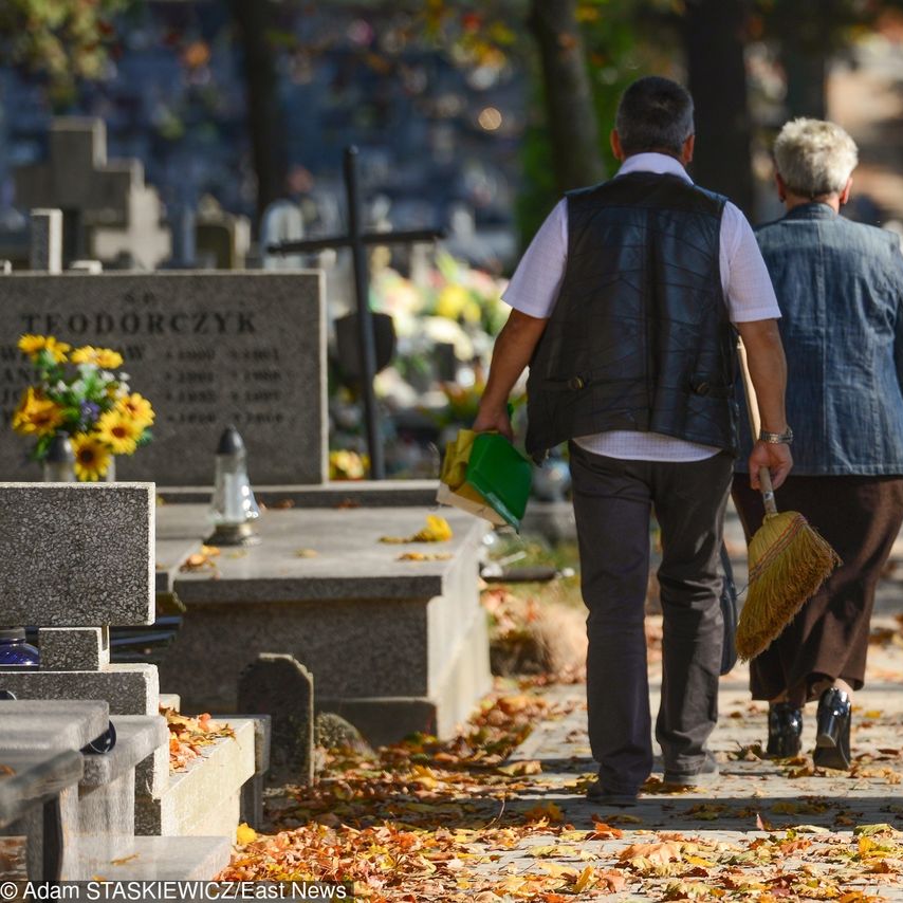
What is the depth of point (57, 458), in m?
14.656
